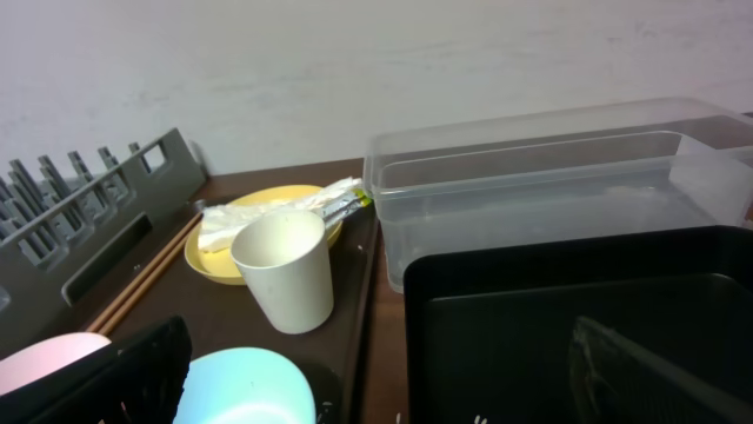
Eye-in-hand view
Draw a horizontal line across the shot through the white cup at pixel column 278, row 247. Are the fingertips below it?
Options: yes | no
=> yes
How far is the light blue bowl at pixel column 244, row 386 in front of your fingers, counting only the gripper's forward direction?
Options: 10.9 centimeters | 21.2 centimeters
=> 10.9 centimeters
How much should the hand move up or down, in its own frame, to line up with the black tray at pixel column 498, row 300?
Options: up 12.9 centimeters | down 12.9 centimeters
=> down 12.9 centimeters
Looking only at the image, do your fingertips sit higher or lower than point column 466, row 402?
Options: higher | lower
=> higher
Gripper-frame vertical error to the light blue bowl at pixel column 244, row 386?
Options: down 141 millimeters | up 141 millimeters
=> down 141 millimeters
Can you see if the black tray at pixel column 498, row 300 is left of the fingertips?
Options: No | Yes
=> No
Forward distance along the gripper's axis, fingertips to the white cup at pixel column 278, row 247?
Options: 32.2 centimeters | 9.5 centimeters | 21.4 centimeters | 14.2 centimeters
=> 21.4 centimeters
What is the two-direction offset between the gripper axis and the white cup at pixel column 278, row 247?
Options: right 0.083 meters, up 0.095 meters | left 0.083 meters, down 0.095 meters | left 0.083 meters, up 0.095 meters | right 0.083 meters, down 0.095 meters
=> left 0.083 meters, down 0.095 meters
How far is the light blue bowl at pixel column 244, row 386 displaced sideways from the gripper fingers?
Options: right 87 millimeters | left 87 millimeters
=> left 87 millimeters
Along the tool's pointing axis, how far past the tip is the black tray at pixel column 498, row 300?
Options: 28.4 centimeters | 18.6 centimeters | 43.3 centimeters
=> 18.6 centimeters
